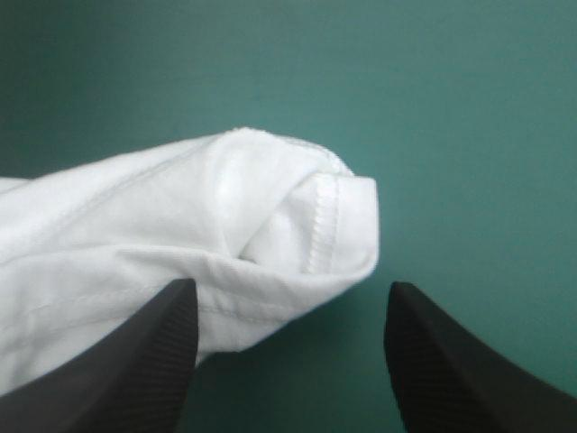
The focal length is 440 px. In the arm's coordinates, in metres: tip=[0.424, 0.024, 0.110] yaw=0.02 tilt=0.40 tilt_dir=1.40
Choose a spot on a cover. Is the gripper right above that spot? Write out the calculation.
Cover: pixel (279, 216)
Spot straight below the gripper: (291, 309)
Gap right in the image ≈ -0.003 m
Gap up in the image ≈ 0.025 m
Image right, in the arm's axes = (cos(yaw), sin(yaw)) = (cos(0.02), sin(0.02)) = (1.000, 0.020)
Image up, in the arm's axes = (-sin(yaw), cos(yaw)) = (-0.020, 1.000)
Move = gap right × image right + gap up × image up = -0.003 × (1.000, 0.020) + 0.025 × (-0.020, 1.000) = (-0.004, 0.025) m
New position = tip + move = (0.424, 0.024) + (-0.004, 0.025) = (0.420, 0.049) m
Length of the move = √((-0.004)² + 0.025²) = 0.025 m
Lined up (within 0.02 m)? 0.025 ≥ 0.02, so no
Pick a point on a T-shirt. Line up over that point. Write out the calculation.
T-shirt: pixel (180, 216)
Spot straight below the gripper: (291, 309)
Gap right in the image ≈ -0.033 m
Gap up in the image ≈ 0.025 m
Image right, in the arm's axes = (cos(yaw), sin(yaw)) = (cos(0.02), sin(0.02)) = (1.000, 0.020)
Image up, in the arm's axes = (-sin(yaw), cos(yaw)) = (-0.020, 1.000)
Move = gap right × image right + gap up × image up = -0.033 × (1.000, 0.020) + 0.025 × (-0.020, 1.000) = (-0.034, 0.024) m
New position = tip + move = (0.424, 0.024) + (-0.034, 0.024) = (0.390, 0.048) m
Length of the move = √((-0.034)² + 0.024²) = 0.042 m
Lined up before moving (within 0.02 m)? 0.042 ≥ 0.02, so no
